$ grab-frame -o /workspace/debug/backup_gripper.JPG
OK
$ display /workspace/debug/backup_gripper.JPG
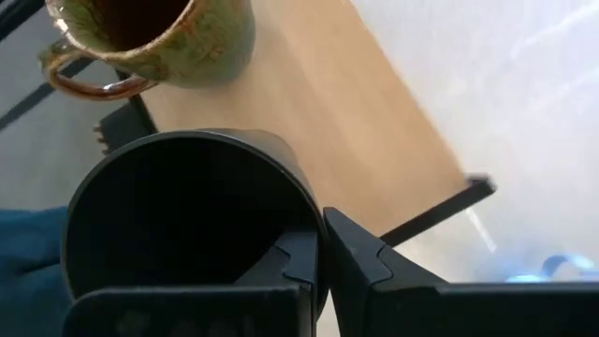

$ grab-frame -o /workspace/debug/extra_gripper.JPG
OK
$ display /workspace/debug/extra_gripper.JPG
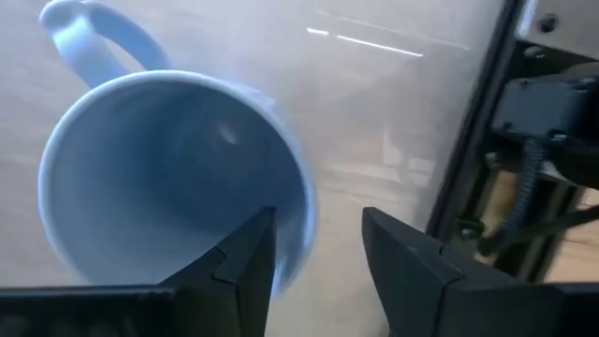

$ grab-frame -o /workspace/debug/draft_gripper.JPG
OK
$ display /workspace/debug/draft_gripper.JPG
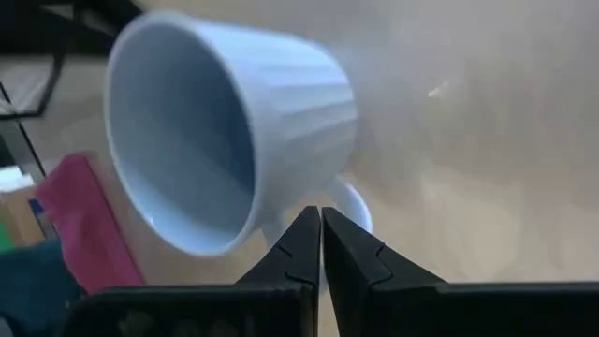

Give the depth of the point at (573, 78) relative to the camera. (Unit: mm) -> About 116 mm
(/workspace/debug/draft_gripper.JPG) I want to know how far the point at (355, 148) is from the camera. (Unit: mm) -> About 172 mm
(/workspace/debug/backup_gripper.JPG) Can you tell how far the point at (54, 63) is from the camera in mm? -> About 179 mm
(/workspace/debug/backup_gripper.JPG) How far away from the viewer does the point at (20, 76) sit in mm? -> About 1437 mm
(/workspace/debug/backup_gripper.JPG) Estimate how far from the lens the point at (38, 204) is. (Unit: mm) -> About 1434 mm
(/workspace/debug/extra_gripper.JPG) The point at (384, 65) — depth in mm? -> About 174 mm
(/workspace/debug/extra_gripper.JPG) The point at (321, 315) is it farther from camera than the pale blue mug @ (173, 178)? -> Yes
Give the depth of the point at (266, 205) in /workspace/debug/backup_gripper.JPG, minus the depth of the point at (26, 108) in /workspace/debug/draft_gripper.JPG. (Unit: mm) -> -259 mm
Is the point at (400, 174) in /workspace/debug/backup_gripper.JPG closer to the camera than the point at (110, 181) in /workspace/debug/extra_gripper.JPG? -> No
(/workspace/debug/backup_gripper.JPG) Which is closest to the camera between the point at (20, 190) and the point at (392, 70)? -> The point at (392, 70)
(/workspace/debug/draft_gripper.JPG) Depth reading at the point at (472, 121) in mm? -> About 138 mm
